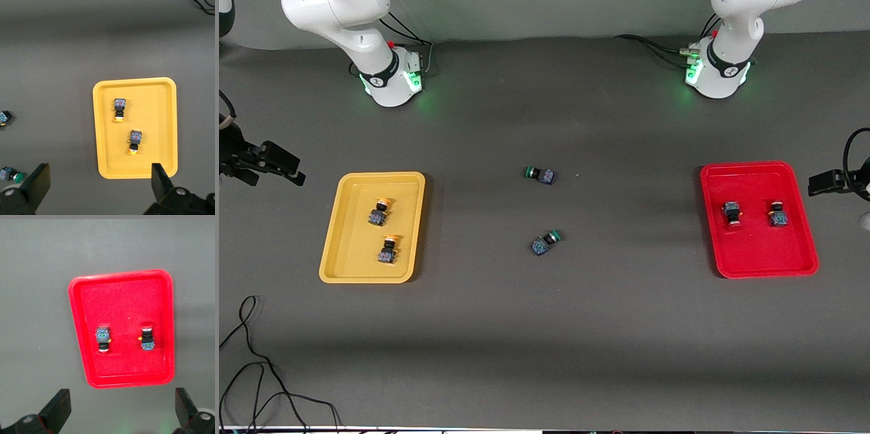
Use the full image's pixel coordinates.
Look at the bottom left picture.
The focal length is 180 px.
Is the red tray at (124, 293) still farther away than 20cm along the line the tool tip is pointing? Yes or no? yes
